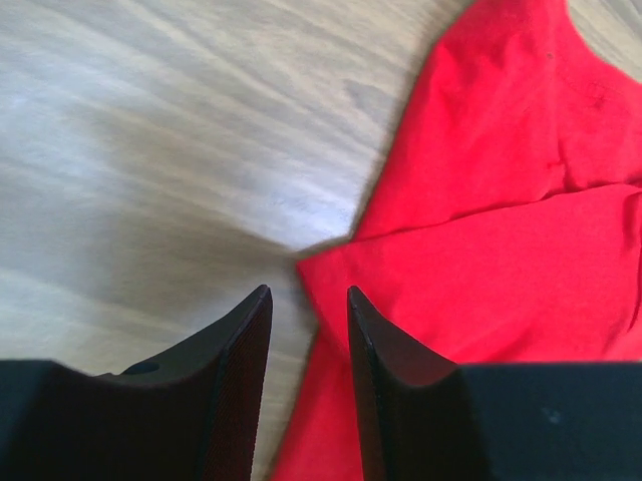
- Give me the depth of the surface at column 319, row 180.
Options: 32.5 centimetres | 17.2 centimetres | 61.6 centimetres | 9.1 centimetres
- 17.2 centimetres
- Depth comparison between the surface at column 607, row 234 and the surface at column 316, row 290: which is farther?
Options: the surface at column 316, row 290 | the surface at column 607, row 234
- the surface at column 607, row 234
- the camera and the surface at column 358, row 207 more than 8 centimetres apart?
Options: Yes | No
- Yes
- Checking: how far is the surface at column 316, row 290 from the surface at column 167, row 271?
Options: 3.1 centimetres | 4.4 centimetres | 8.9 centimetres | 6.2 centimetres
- 6.2 centimetres
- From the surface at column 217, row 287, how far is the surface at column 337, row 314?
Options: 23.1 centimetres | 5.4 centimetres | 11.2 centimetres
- 5.4 centimetres
